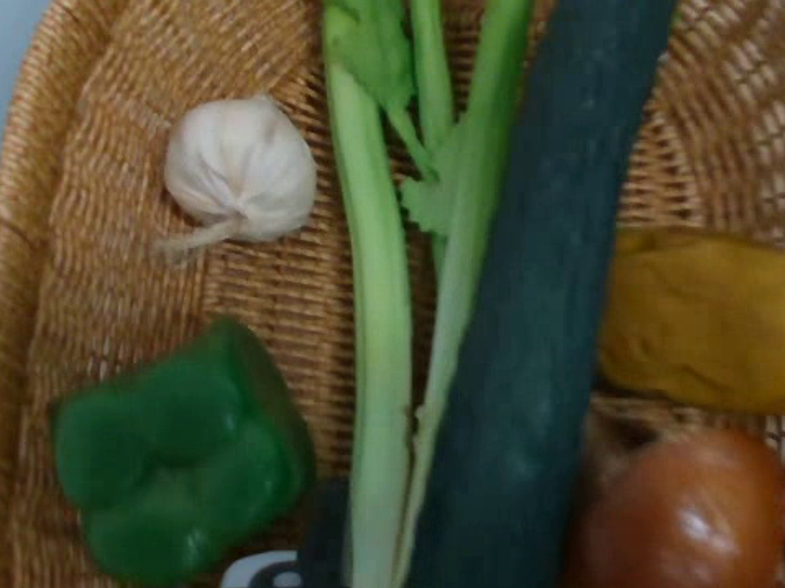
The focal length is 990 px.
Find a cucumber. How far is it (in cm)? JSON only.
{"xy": [537, 358], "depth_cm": 25.3}
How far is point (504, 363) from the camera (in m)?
0.25
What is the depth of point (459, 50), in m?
0.36
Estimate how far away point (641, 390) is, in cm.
28.9
